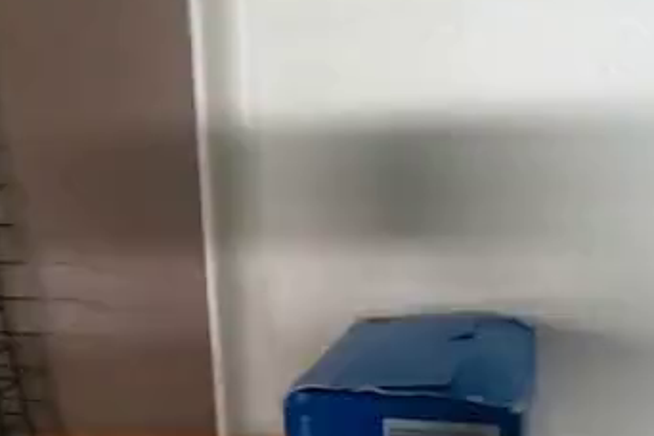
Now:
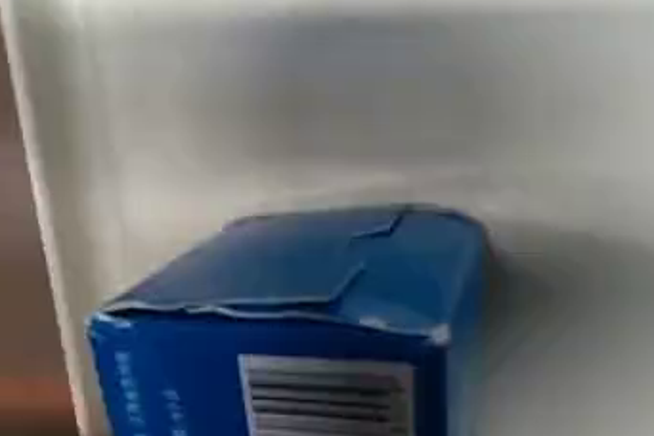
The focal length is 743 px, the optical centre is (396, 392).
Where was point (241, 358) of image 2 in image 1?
[385, 421]
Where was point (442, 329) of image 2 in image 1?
[519, 403]
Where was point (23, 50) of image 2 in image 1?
[208, 204]
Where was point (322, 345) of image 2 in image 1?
[440, 413]
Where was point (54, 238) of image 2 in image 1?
[216, 333]
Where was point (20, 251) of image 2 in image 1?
[181, 341]
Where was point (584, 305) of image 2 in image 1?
[608, 385]
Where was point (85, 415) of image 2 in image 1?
out of view
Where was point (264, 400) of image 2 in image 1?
out of view
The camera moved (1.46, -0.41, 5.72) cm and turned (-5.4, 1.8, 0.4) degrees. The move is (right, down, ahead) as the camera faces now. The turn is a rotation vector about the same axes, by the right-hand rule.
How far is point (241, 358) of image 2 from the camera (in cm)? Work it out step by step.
Same point in image 1: (385, 421)
Lens distortion: small
With the camera's turn undone = (385, 421) rotated by (5.4, -1.8, -0.4) degrees = (362, 351)
Parallax in x = 362 - 241 = 121 px
Pixels from centre = 362 - 396 = -34 px
Depth = (focal length × move right - pixels from centre × move ahead) / parallax = (743 × 1.46 - (-34) × 5.72) / 121 = (1084.78 - (-194.48)) / 121 = 1279.26 / 121 = 10.6 cm
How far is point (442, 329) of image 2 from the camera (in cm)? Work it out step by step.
Same point in image 1: (519, 403)
Lens distortion: small
With the camera's turn undone = (519, 403) rotated by (5.4, -1.8, -0.4) degrees = (495, 332)
Parallax in x = 495 - 442 = 53 px
Pixels from centre = 495 - 396 = 99 px
Depth = (focal length × move right - pixels from centre × move ahead) / parallax = (743 × 1.46 - 99 × 5.72) / 53 = (1084.78 - 566.28) / 53 = 518.5 / 53 = 9.8 cm
